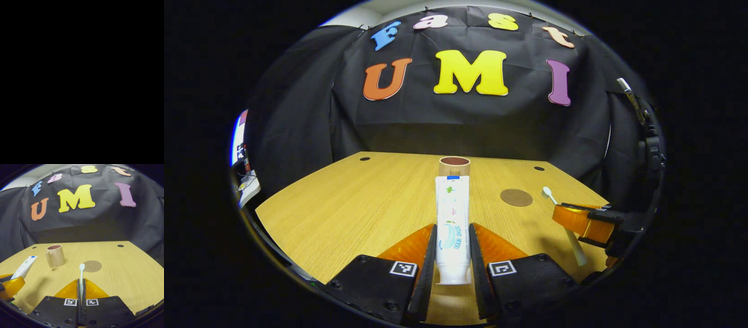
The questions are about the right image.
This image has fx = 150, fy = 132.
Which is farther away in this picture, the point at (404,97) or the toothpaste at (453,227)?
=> point at (404,97)
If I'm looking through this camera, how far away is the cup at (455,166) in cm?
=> 30.9
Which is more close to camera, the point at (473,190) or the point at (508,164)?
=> point at (473,190)
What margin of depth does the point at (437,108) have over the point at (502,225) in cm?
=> 34.5
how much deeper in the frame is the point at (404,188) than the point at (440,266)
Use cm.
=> 28.7
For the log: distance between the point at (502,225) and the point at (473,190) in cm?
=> 15.6
